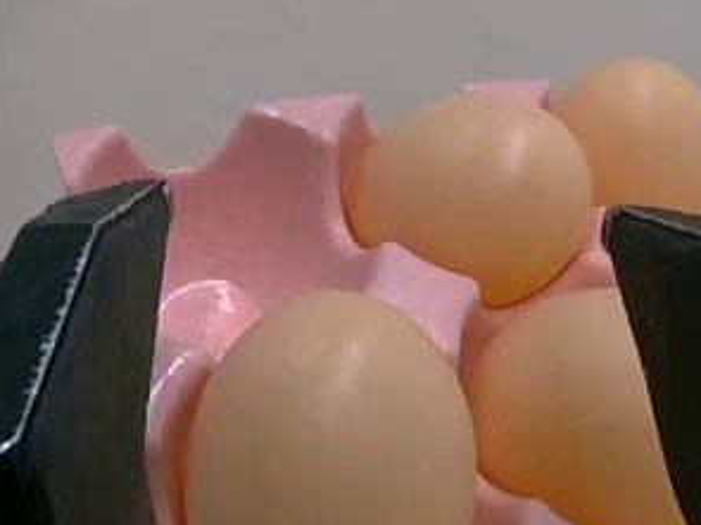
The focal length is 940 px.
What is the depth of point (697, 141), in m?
0.176
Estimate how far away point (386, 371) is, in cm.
12.0
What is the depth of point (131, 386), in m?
0.083
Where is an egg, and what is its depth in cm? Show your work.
Location: (331, 457)
Edge pixels: (200, 402), (473, 505)
Apparent span = sqrt((473 - 200)**2 + (505 - 402)**2) = 292 px
Real span ~ 3.7 cm
Distance = focal length * real span / apparent span = 940 * 3.7 / 292 = 11.9 cm
